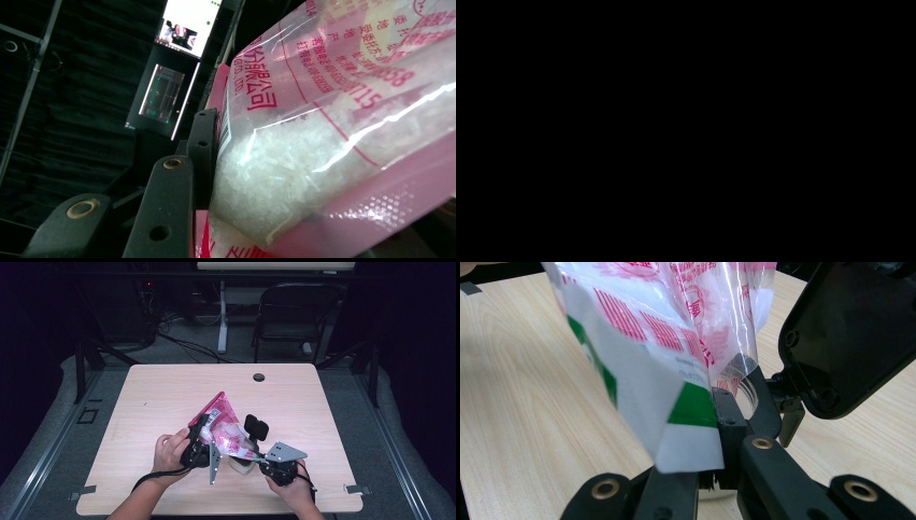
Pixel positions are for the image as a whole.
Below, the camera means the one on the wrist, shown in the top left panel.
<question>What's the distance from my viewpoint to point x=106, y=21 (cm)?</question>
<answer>Around 174.4 cm</answer>
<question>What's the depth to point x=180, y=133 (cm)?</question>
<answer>Around 163.7 cm</answer>
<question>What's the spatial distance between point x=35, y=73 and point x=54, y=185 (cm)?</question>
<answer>Around 92.6 cm</answer>
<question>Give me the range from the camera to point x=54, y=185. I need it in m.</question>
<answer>Around 1.967 m</answer>
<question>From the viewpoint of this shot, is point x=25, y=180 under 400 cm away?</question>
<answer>Yes</answer>
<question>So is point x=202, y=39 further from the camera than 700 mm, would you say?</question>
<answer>Yes</answer>
